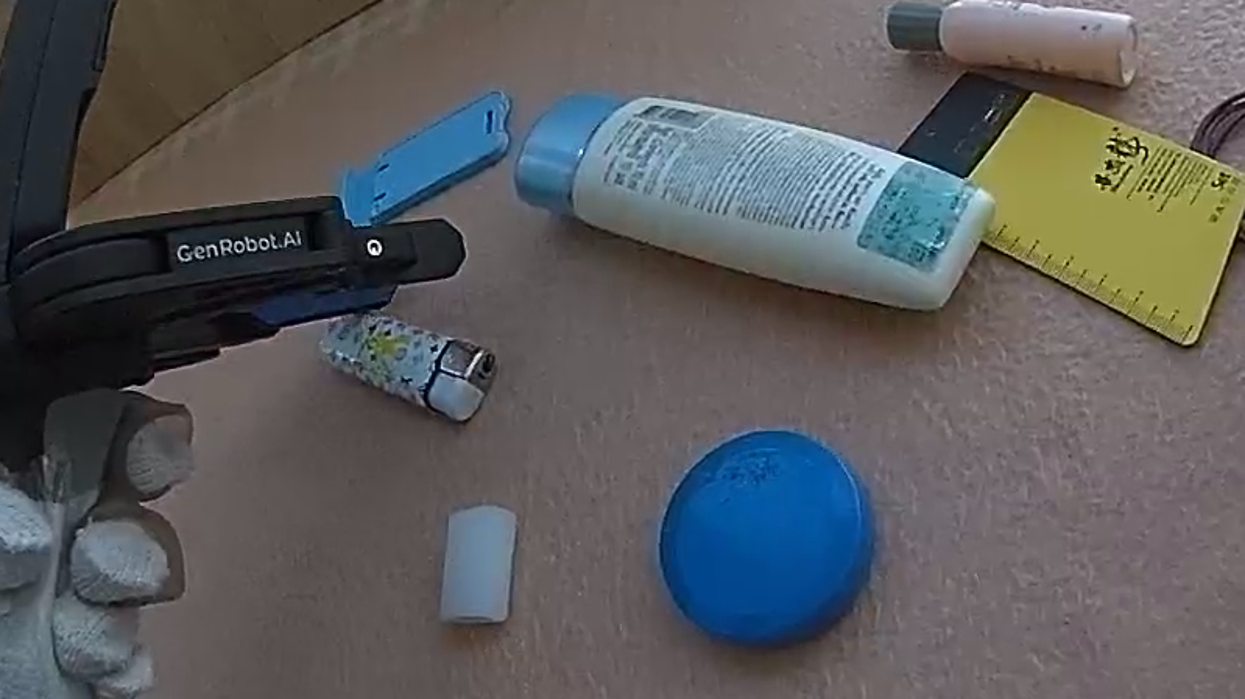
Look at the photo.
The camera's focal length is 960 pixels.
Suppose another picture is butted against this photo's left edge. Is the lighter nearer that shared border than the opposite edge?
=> yes
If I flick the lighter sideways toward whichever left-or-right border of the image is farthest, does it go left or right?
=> right
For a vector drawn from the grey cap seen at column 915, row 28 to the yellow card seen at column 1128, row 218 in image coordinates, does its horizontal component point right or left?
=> right
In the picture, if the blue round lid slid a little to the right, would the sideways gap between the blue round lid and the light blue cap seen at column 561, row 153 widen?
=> yes
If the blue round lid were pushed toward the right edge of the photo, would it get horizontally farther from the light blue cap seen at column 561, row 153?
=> yes
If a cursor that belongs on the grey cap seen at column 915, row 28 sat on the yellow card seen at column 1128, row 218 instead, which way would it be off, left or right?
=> right
